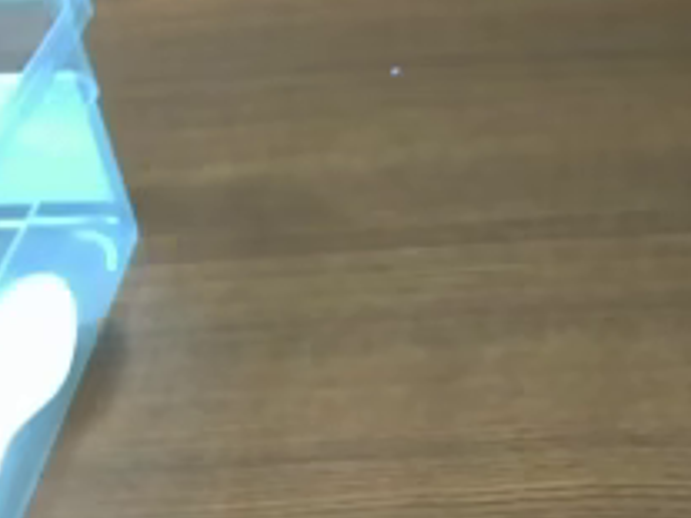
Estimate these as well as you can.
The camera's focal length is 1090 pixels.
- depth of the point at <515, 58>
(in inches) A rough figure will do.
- 20 inches
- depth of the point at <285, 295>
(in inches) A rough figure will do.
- 16 inches
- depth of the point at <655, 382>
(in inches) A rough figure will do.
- 13 inches
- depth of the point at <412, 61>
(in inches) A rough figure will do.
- 20 inches
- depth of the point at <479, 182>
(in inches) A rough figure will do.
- 17 inches
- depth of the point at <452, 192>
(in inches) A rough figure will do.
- 17 inches
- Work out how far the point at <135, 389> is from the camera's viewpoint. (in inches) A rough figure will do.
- 15 inches
